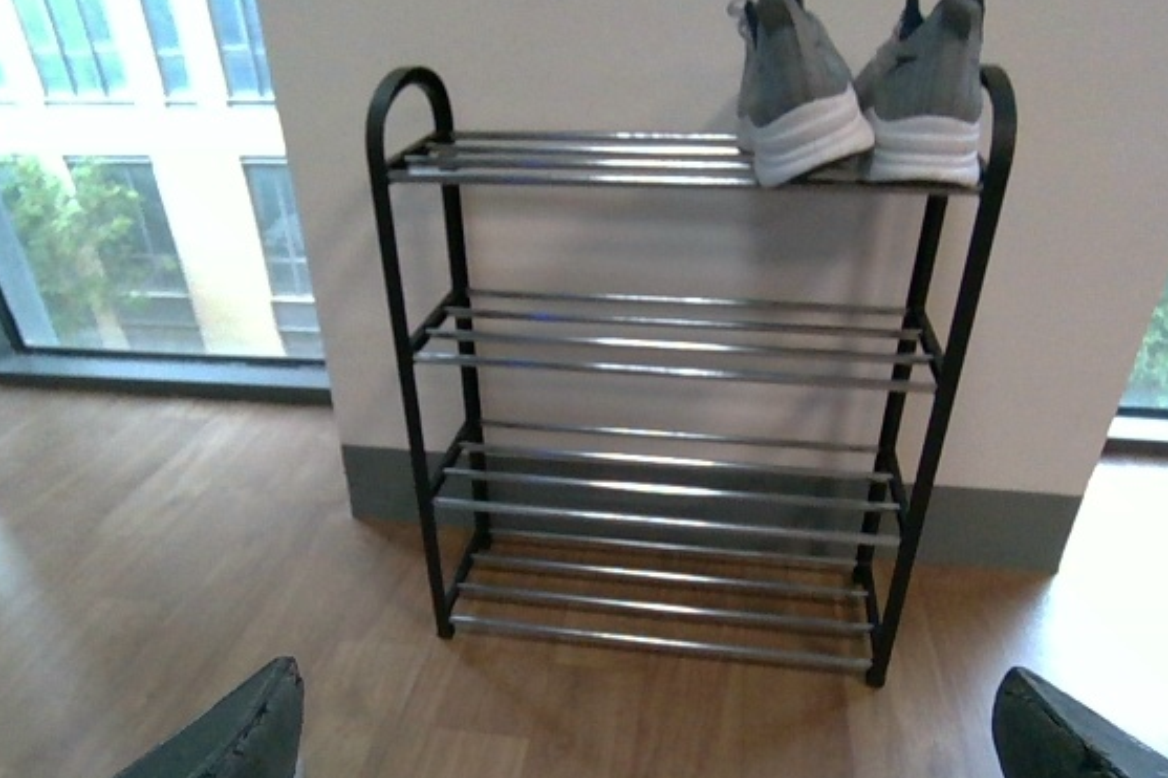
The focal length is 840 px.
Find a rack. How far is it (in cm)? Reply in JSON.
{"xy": [714, 544], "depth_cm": 102.2}
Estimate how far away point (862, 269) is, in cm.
84.6
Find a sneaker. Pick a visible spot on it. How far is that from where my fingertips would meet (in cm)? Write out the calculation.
Where the fingertips would meet: pixel (647, 688), depth ≈ 10.0 cm
Sneaker: pixel (919, 91), depth ≈ 51.9 cm
Ahead = object depth - fingertip depth = 51.9 - 10.0 = 41.9 cm
Right of the fingertips ≈ 20.4 cm
Down from the fingertips ≈ -27.9 cm
Distance = sqrt(ahead^2 + right^2 + down^2) = sqrt(41.9^2 + 20.4^2 + (-27.9)^2) = 54.3 cm
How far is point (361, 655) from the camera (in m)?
0.878
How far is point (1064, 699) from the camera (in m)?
0.090
